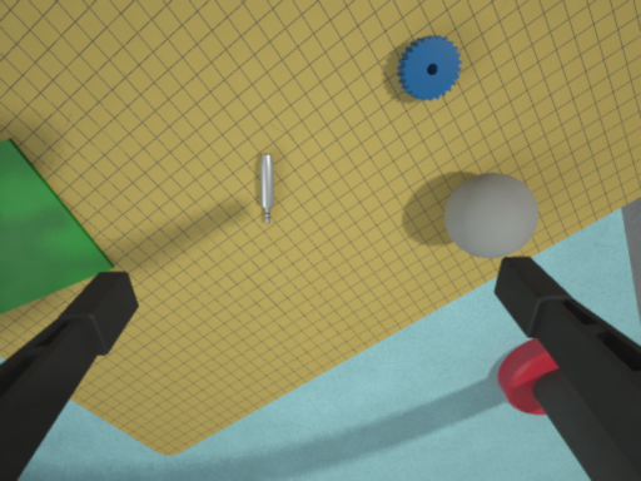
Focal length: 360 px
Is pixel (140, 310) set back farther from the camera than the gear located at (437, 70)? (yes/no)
yes
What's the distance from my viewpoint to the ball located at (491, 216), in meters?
It's about 0.216 m away.
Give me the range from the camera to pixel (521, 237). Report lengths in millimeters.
It's 220 mm away.
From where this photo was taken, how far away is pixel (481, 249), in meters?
The depth is 0.229 m.
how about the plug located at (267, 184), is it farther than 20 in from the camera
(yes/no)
no
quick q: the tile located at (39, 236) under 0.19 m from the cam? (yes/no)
no
